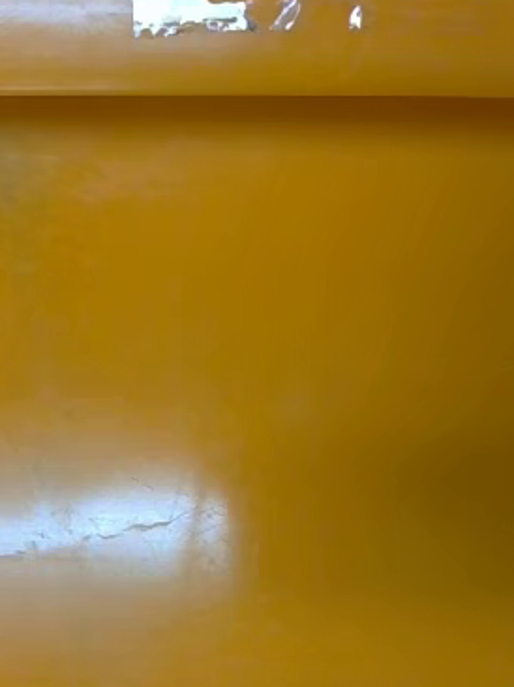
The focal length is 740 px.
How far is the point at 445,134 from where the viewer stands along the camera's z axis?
16.8cm

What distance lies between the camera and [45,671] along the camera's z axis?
24.5 cm

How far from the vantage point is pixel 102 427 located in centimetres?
20.4

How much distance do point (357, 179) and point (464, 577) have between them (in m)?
0.125

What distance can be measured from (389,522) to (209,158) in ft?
0.374

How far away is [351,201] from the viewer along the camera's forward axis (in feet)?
0.576

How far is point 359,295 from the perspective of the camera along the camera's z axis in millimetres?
185

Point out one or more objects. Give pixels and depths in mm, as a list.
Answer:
- yellow bin (321,361): 193 mm

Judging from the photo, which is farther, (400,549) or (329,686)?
(329,686)

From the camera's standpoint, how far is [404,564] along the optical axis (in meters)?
0.218

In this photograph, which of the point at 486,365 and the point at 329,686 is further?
the point at 329,686

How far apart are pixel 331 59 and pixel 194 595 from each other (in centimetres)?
17.3

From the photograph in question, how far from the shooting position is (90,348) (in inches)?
7.68

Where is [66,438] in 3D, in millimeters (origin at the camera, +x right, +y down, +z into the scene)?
(-53, 26, 207)

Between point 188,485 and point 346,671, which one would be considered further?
point 346,671

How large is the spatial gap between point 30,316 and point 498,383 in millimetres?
123

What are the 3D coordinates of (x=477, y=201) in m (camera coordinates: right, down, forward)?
(0.052, -0.033, 0.174)

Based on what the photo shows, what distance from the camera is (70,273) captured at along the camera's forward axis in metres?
0.187
